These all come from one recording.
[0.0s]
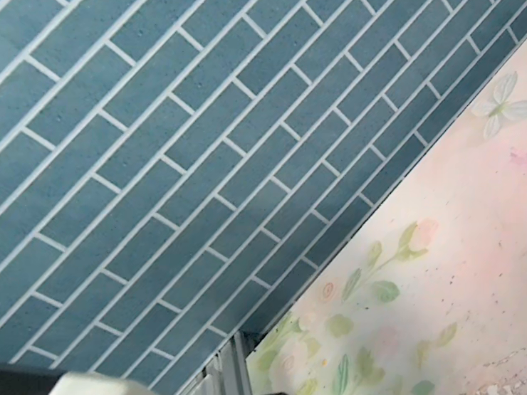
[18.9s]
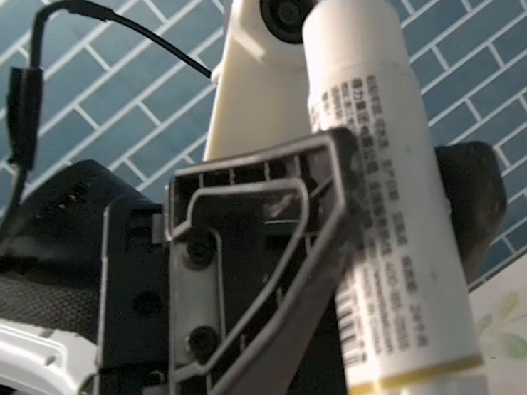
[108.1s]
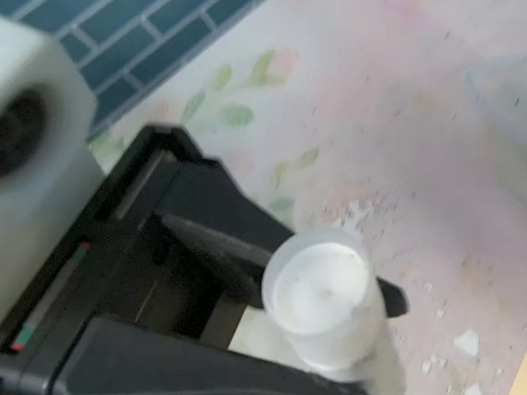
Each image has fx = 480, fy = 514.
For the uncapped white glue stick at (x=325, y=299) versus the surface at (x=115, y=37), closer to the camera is the uncapped white glue stick at (x=325, y=299).
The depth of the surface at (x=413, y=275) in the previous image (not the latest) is 8 cm.
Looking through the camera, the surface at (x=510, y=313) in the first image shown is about 43 cm away.
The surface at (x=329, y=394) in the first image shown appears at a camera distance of 57 cm.
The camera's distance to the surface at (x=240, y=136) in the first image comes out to 68 cm.
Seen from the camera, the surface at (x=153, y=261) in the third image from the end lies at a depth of 73 cm.
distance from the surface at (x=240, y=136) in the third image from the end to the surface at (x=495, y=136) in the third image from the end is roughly 34 cm
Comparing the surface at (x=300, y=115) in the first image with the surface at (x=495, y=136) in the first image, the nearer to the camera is the surface at (x=495, y=136) in the first image.
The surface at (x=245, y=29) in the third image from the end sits 62 cm from the camera.
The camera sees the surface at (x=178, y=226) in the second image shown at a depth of 14 cm.
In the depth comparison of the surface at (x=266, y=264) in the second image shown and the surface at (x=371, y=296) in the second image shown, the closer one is the surface at (x=371, y=296) in the second image shown.
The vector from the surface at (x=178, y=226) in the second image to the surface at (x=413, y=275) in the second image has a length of 7 cm.
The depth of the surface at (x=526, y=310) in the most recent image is 35 cm.
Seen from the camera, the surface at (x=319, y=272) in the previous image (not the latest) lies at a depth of 9 cm.
